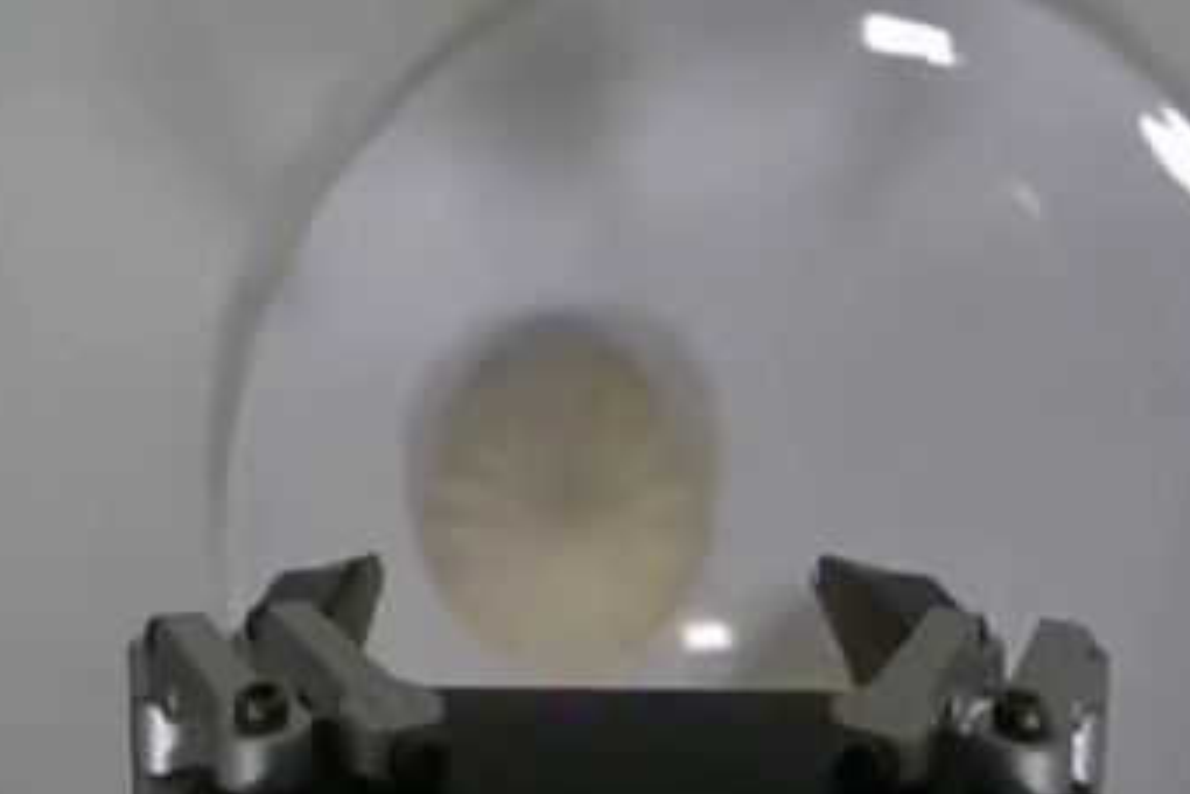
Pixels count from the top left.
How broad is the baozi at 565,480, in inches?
Roughly 3.4 inches

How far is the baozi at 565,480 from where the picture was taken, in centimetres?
Roughly 31.9 centimetres

